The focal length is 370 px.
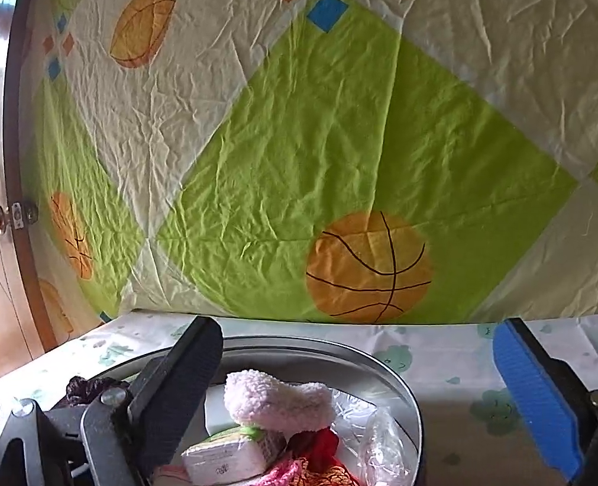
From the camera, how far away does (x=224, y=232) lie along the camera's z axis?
0.457m

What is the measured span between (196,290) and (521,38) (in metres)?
0.517

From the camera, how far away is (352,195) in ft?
1.244

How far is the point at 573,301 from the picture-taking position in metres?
0.340

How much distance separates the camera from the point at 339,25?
1.109 feet

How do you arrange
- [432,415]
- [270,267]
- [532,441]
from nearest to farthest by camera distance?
[532,441]
[432,415]
[270,267]

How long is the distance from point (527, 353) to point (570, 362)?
276 mm

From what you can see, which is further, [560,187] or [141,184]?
[141,184]

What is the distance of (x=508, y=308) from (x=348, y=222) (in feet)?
0.711

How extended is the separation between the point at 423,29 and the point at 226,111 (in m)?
0.244

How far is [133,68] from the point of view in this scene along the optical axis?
0.458 m

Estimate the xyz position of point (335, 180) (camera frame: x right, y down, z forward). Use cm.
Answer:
(3.9, -6.7, 38.2)

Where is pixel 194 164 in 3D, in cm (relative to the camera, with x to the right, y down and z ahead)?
(-13.7, -9.8, 44.8)

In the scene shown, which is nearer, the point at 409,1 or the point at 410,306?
the point at 409,1

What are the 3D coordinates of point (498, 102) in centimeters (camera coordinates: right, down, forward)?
(19.3, -13.8, 29.8)

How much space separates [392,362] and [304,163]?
0.766 ft

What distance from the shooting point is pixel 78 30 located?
0.500 m

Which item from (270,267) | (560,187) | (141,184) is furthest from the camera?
(141,184)

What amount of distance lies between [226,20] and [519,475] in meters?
0.535

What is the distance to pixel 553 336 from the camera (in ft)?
1.034

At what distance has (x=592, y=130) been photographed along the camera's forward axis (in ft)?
0.876

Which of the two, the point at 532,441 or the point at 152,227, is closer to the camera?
the point at 532,441

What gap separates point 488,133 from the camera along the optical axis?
310 mm
